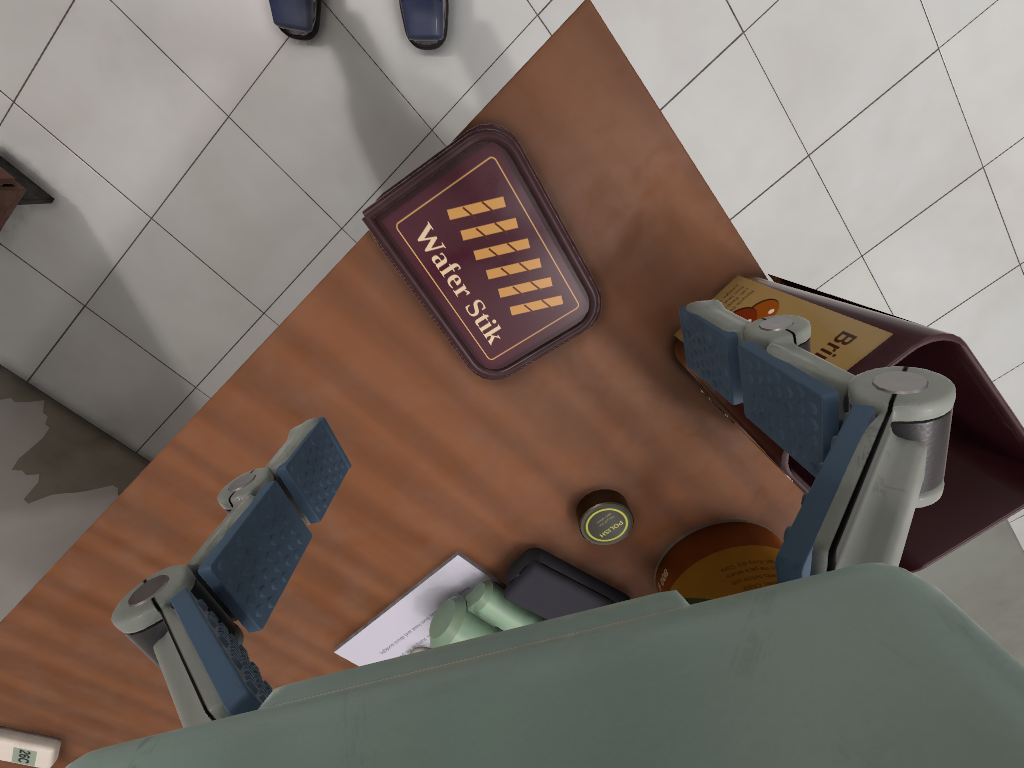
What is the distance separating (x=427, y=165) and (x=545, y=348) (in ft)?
0.51

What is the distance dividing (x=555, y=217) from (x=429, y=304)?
4.41 inches

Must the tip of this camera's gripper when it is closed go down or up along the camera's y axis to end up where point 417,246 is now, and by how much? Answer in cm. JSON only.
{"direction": "up", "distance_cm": 10.3}

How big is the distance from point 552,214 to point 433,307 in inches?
4.35

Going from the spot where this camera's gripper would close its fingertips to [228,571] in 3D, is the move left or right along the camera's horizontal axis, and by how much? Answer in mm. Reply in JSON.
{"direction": "left", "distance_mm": 67}

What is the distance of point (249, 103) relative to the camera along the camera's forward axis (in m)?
0.93

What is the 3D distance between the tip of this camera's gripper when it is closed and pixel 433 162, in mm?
203

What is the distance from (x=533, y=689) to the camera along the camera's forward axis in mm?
40

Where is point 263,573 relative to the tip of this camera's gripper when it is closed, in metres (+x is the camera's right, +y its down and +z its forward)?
(-0.065, 0.049, -0.050)

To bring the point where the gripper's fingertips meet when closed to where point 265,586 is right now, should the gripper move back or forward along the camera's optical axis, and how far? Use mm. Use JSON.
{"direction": "back", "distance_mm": 51}

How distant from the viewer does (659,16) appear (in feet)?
2.94

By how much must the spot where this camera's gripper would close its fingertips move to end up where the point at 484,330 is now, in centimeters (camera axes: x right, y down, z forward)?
(-1.9, -4.5, 17.9)

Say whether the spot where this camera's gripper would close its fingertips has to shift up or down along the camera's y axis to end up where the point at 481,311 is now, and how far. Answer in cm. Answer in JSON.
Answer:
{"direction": "up", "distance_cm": 5.9}

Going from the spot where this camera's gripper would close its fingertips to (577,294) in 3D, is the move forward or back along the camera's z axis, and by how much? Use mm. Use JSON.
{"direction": "forward", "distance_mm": 170}

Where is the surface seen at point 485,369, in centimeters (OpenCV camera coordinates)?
(-2.2, -1.2, 36.1)

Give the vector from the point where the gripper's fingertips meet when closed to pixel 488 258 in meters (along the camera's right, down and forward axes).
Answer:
(-0.014, -0.095, 0.156)

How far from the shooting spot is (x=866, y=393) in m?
0.09

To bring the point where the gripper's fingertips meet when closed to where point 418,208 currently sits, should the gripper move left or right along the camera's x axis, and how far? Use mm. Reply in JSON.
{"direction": "left", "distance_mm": 63}

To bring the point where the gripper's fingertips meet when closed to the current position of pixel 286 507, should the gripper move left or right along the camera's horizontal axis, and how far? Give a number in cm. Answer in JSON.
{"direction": "left", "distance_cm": 6.7}

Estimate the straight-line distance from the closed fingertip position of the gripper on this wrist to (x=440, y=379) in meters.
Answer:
0.22
